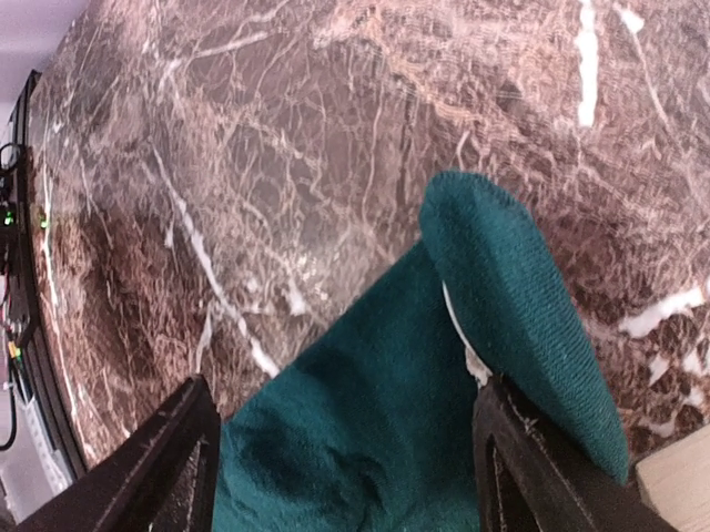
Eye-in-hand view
the dark green cloth sock @ x=353, y=442 along-axis offset from the gripper tips: 0.3 inches
